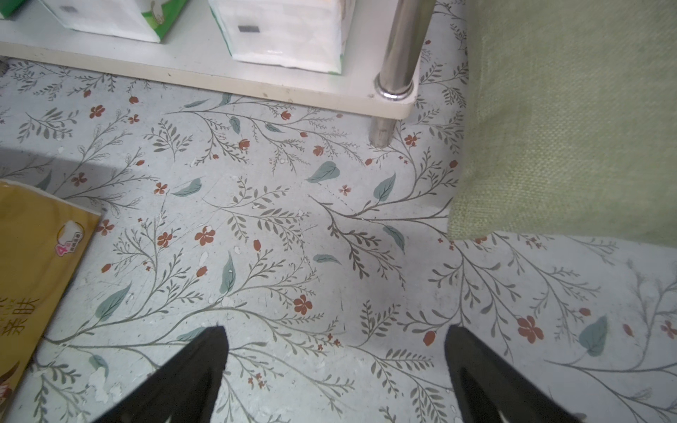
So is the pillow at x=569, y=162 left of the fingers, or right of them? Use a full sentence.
Relative to the gripper, the pillow at x=569, y=162 is on the right.
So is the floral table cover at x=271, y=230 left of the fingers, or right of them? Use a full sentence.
Relative to the gripper, the floral table cover at x=271, y=230 is on the left.
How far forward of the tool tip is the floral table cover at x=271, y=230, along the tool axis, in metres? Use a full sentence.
The along-axis distance from the fingertips to the floral table cover at x=271, y=230 works out to 0.123 metres.
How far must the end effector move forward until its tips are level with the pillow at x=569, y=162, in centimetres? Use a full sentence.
The forward offset of the pillow at x=569, y=162 from the gripper's fingertips along the gripper's pointing direction is 6.3 centimetres.
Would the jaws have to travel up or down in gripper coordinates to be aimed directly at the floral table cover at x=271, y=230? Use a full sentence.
In the gripper's frame, pointing straight at the floral table cover at x=271, y=230 requires the gripper to move down.
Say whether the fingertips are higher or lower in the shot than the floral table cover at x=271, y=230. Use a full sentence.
The fingertips are lower in the shot.
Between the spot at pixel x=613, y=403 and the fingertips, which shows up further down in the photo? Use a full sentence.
In the photo, the spot at pixel x=613, y=403 appears further down.
